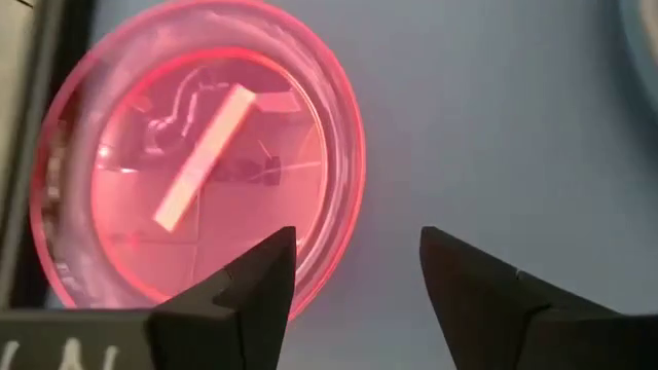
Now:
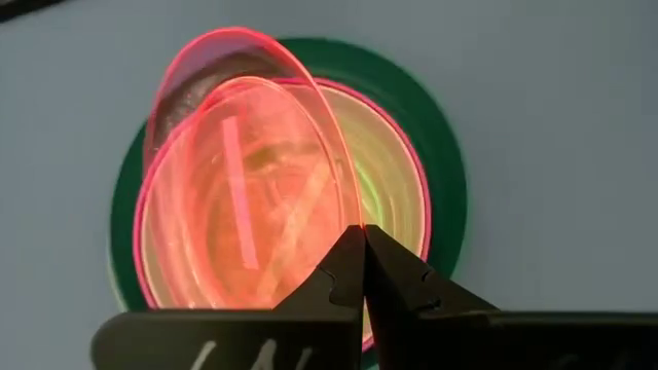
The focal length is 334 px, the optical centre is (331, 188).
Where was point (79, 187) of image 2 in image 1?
out of view
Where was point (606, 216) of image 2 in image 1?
out of view
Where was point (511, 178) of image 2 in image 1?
out of view
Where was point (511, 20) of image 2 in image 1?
out of view
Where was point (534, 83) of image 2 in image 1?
out of view
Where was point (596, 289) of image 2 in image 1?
out of view
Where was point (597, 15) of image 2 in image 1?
out of view
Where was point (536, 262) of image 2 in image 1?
out of view
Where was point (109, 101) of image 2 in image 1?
out of view
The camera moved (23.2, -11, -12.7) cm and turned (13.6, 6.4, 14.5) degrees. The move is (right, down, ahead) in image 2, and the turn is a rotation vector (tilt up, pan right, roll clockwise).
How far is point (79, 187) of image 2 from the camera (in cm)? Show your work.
Same point in image 1: out of view, so can't triangulate
Depth by eye ≈ 29.9 cm
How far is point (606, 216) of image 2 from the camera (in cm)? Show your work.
Same point in image 1: out of view, so can't triangulate
Depth by eye ≈ 21.3 cm
